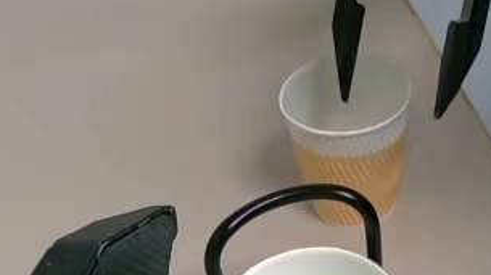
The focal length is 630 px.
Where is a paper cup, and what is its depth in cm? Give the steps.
Position in the image: (348, 143)
Edges: (288, 127), (404, 138)
Size in the image = sqrt((404 - 288)^2 + (138 - 127)^2) = 117 px
Actual size: about 6.2 cm
Distance = focal length * actual size / size in the image = 630 * 6.2 / 117 = 33.4 cm
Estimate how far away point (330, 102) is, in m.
0.373
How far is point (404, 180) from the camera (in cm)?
41.0
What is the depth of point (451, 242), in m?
0.375
